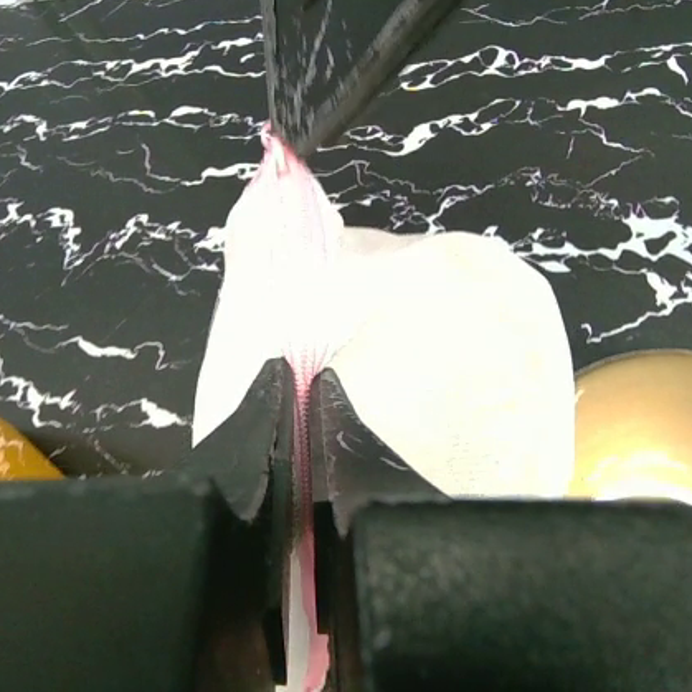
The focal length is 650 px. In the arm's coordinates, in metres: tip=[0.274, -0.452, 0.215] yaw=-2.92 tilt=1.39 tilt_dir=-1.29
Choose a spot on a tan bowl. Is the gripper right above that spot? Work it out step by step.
Tan bowl: pixel (686, 426)
Spot straight below the gripper: (433, 533)
Offset right in the picture ≈ 0.113 m
Offset up in the picture ≈ 0.029 m
Picture right, in the arm's axes = (cos(yaw), sin(yaw)) = (cos(-2.92), sin(-2.92)) = (-0.976, -0.220)
Picture up, in the arm's axes = (-sin(yaw), cos(yaw)) = (0.220, -0.976)
Move = offset right * picture right + offset up * picture up = 0.113 * (-0.976, -0.220) + 0.029 * (0.220, -0.976) = (-0.104, -0.053) m
Target = tip + move = (0.274, -0.452) + (-0.104, -0.053) = (0.170, -0.505) m
Length of the move = sqrt((-0.104)^2 + (-0.053)^2) = 0.117 m
Lined up (within 0.02 m)? 0.117 >= 0.02, so no
